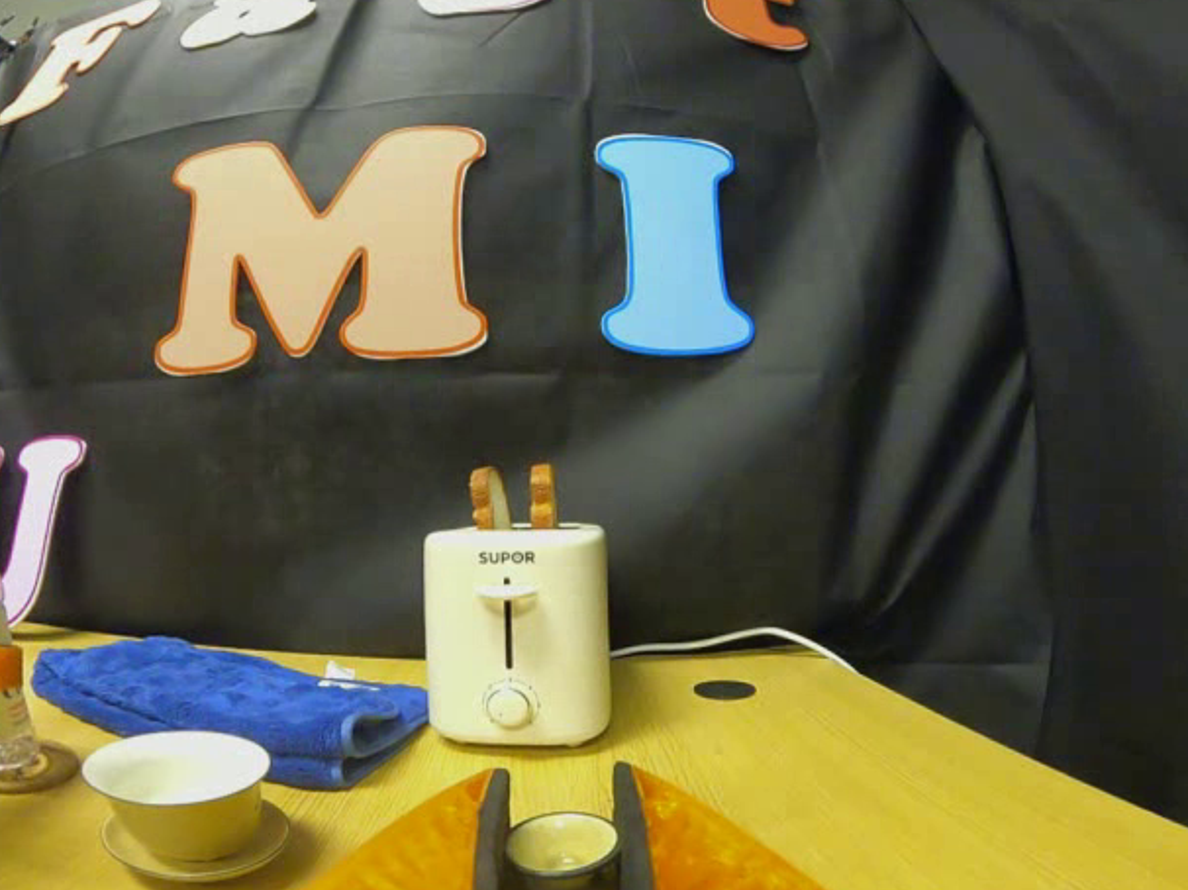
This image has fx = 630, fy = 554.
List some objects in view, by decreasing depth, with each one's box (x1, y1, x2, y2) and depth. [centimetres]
blue letter: [596, 135, 755, 357]; 64.5 cm
orange letter: [155, 125, 488, 374]; 62.4 cm
white toaster: [423, 523, 612, 747]; 40.9 cm
blue towel: [31, 637, 427, 790]; 33.8 cm
white bowl: [80, 731, 271, 861]; 23.4 cm

